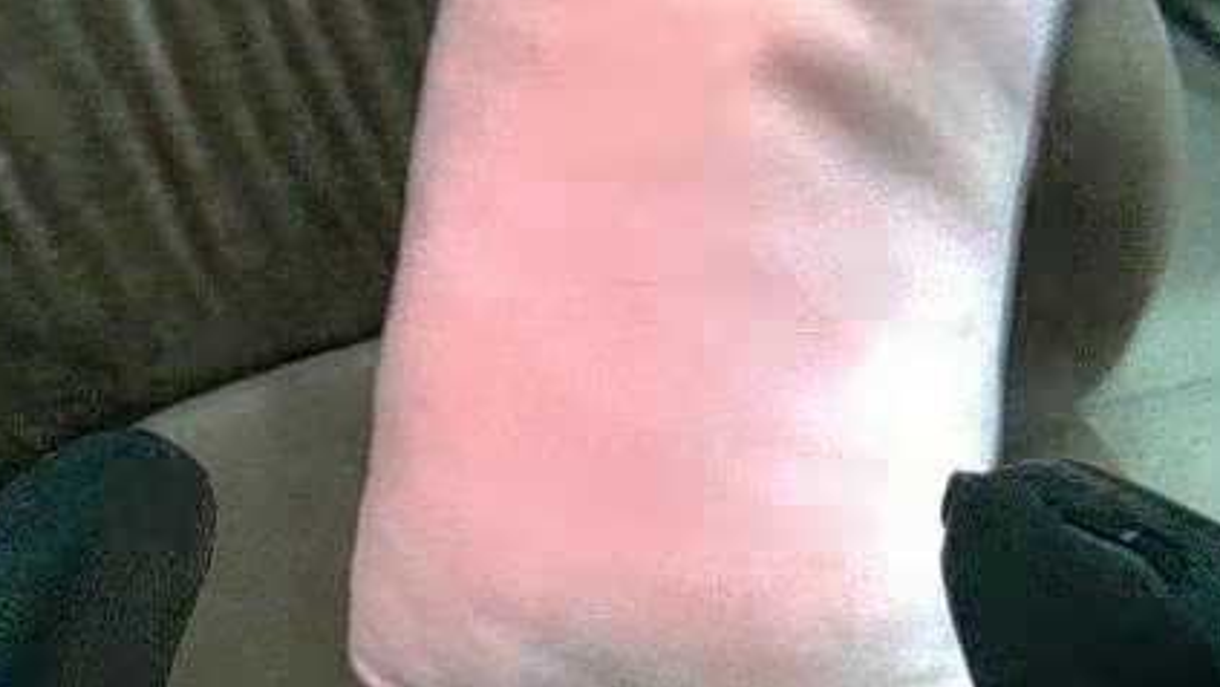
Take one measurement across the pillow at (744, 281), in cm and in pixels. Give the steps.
Physical size ≈ 23.7 cm
Opposite edges: (401, 249), (1006, 307)
Size in the image = sqrt((1006 - 401)^2 + (307 - 249)^2) = 608 px
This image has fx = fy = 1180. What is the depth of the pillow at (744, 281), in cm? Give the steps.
Depth = focal length * physical size / size in the image = 1180 * 23.7 / 608 = 46.0 cm
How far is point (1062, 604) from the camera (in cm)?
8.4
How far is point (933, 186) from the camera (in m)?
0.42
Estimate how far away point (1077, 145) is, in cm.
49.1
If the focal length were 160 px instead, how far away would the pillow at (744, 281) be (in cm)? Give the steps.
Depth = focal length * physical size / size in the image = 160 * 23.7 / 608 = 6.2 cm
